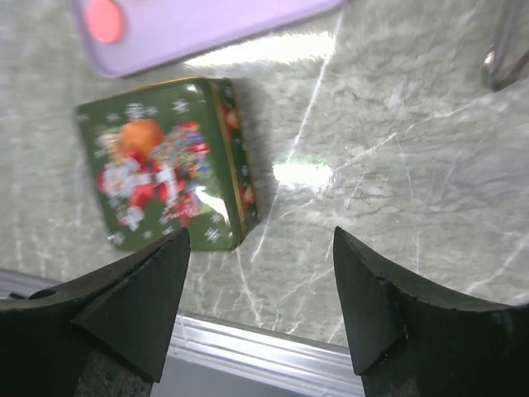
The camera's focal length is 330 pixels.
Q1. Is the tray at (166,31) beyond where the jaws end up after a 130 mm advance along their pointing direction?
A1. Yep.

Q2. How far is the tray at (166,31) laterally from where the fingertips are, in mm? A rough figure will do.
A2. Left 105 mm.

